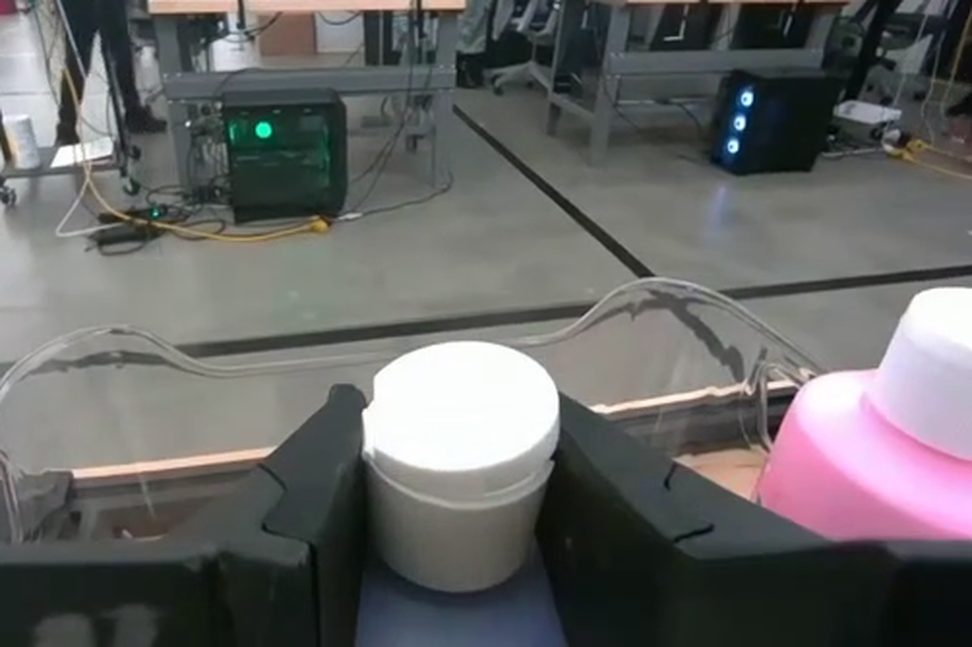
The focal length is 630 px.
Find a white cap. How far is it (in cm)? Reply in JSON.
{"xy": [940, 392], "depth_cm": 10.8}
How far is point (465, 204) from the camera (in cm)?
286.6
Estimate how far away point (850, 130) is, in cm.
336.0
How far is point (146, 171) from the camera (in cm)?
316.7
